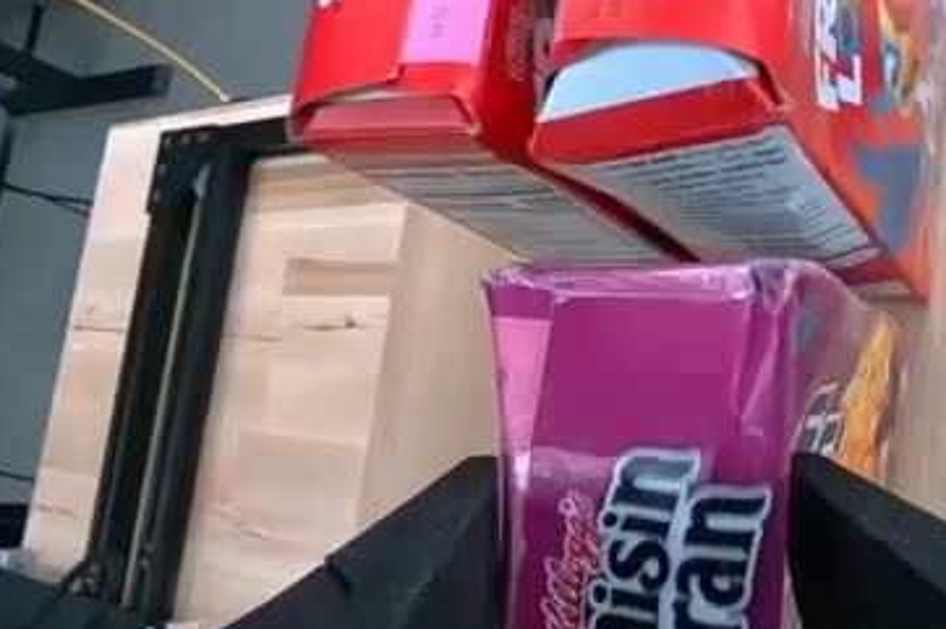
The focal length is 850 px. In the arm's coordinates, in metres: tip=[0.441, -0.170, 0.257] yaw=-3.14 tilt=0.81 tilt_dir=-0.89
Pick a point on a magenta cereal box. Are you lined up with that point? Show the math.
Magenta cereal box: pixel (665, 565)
Going straight down, the gripper lands at: (652, 485)
Error right in the image ≈ 0.010 m
Error up in the image ≈ -0.010 m
Image right, in the arm's axes = (cos(yaw), sin(yaw)) = (cos(-3.14), sin(-3.14)) = (-1.000, -0.002)
Image up, in the arm's axes = (-sin(yaw), cos(yaw)) = (0.002, -1.000)
Move = error right × image right + error up × image up = 0.010 × (-1.000, -0.002) + (-0.010) × (0.002, -1.000) = (-0.010, 0.010) m
Target = tip + move = (0.441, -0.170) + (-0.010, 0.010) = (0.431, -0.160) m
Distance to move = √((-0.010)² + 0.010²) = 0.014 m
Lined up (within 0.02 m)? 0.014 < 0.02, so yes
